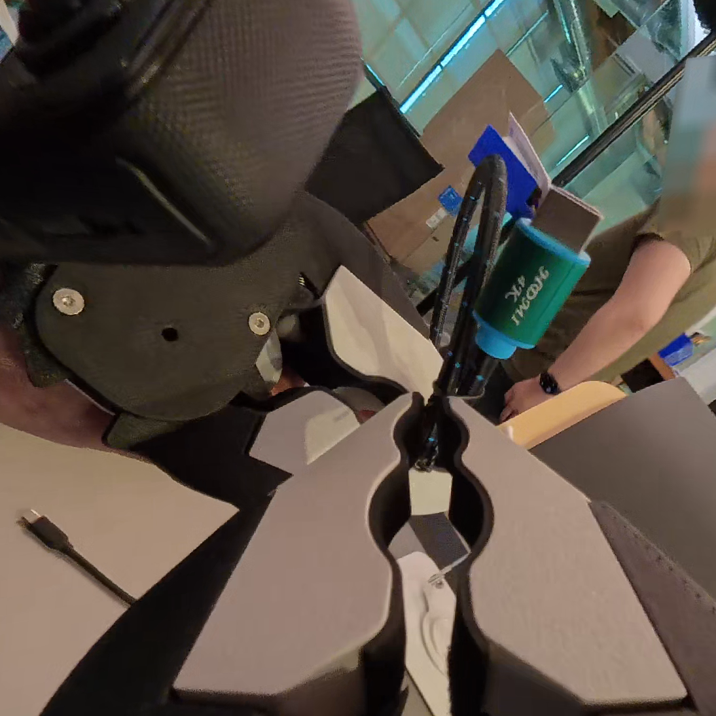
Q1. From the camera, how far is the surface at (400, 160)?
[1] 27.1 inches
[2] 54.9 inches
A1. [2]

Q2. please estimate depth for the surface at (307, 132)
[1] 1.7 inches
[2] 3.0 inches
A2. [2]

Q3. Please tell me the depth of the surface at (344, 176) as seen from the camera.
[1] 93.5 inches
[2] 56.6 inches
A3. [2]

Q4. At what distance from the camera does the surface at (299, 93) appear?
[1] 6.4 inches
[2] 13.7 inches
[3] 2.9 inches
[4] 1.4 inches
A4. [3]

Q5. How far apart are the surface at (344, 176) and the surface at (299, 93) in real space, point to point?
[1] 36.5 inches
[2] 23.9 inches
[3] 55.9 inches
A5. [3]

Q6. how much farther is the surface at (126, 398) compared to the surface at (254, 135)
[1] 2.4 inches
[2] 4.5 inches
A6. [1]

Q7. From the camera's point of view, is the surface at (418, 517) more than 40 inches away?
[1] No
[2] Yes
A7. [1]

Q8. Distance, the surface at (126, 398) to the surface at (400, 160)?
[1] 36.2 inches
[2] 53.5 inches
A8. [2]

